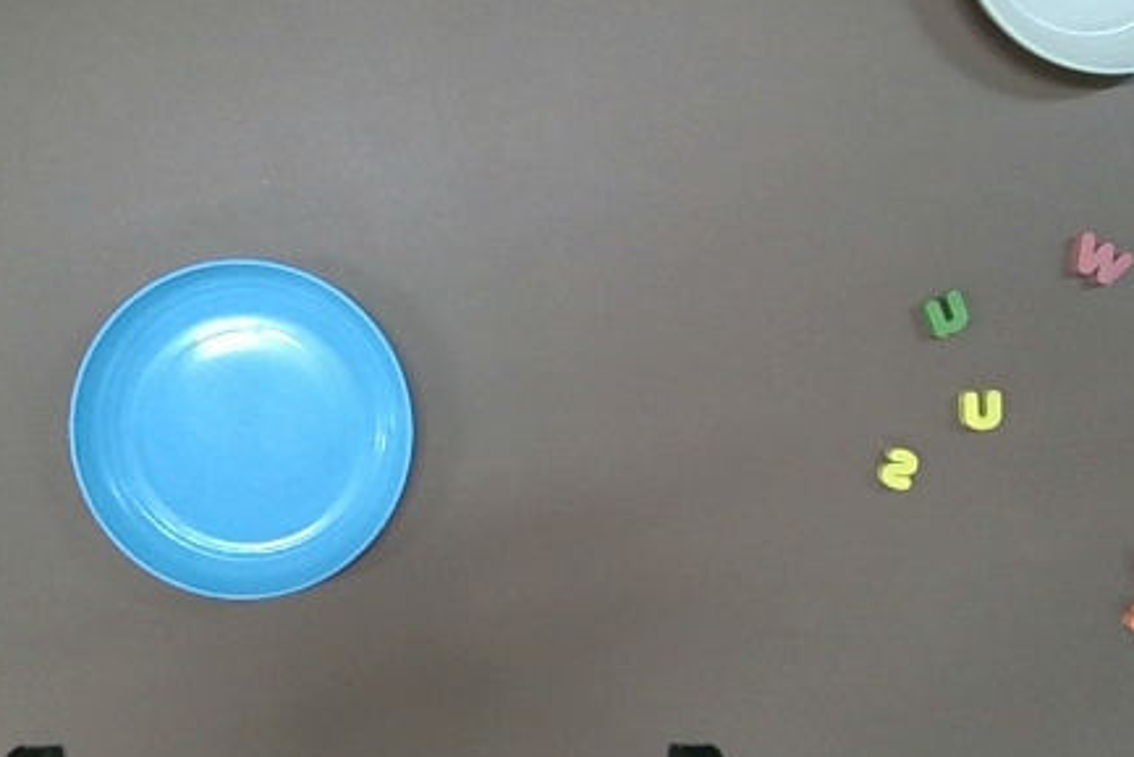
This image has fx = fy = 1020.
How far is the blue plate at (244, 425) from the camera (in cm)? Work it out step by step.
Physical size ≈ 19.6 cm
Edge pixels: (72, 429), (412, 429)
Apparent size = 412 - 72 = 340 px
Depth = focal length × physical size / apparent size = 1020 × 19.6 / 340 = 58.8 cm
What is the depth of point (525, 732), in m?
0.629
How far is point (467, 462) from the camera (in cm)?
61.7
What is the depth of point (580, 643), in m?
0.626
